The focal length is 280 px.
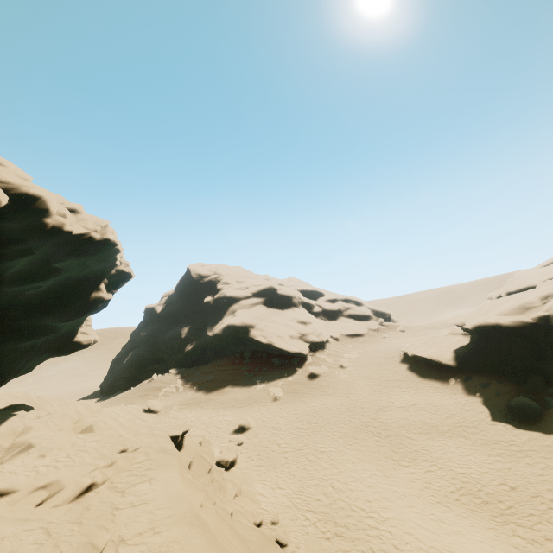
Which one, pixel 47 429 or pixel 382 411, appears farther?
pixel 382 411

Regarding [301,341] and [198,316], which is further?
[198,316]

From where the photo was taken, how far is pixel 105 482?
25.8ft

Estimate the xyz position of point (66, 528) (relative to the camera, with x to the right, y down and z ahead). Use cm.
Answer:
(-435, 521, 571)

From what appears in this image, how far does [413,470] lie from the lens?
15633 millimetres

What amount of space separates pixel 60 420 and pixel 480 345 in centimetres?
2982

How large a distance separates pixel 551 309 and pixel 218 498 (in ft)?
79.8

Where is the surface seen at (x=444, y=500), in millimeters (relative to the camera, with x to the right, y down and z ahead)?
(8054, 10745, 13250)

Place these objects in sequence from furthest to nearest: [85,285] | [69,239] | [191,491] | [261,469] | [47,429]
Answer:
[261,469]
[85,285]
[47,429]
[69,239]
[191,491]

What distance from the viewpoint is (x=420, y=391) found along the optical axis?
24.7 metres

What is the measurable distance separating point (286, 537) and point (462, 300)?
85.8m

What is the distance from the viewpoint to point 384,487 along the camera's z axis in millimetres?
14023

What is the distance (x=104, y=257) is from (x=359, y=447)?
1856 centimetres

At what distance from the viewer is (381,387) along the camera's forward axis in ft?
89.2

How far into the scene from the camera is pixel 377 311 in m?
52.8

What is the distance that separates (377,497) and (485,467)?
678cm

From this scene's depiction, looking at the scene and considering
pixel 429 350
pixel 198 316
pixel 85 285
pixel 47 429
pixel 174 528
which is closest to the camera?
pixel 174 528

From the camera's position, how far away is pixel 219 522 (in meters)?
7.15

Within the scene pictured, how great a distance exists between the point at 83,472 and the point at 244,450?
1362 centimetres

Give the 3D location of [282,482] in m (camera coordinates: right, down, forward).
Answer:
(0.31, 11.27, 15.12)

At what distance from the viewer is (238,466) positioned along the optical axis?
671 inches

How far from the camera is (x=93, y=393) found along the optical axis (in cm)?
5112

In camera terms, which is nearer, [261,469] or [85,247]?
[85,247]
